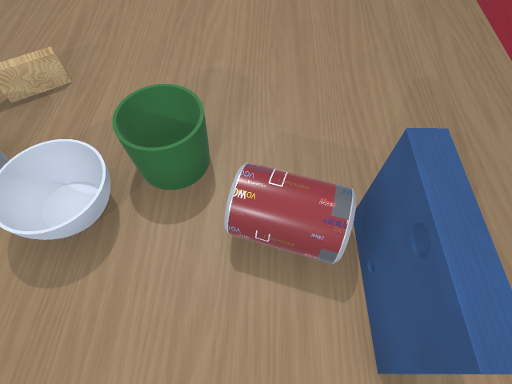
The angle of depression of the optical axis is 60 degrees.
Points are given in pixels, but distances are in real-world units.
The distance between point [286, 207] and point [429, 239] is 0.11 meters.
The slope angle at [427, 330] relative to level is 90 degrees.
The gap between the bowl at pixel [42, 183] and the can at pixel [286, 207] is 0.12 meters.
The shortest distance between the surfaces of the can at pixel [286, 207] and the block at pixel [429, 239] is 0.01 meters.
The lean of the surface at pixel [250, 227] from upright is 24 degrees.
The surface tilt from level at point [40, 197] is 53 degrees.
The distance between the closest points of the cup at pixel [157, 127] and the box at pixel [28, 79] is 0.17 meters.
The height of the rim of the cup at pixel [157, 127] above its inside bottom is 0.07 meters.
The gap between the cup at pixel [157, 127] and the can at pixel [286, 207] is 0.05 meters.
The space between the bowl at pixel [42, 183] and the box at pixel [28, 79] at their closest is 0.15 meters.
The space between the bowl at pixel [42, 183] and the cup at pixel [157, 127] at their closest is 0.02 meters.
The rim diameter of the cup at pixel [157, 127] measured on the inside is 0.08 meters.
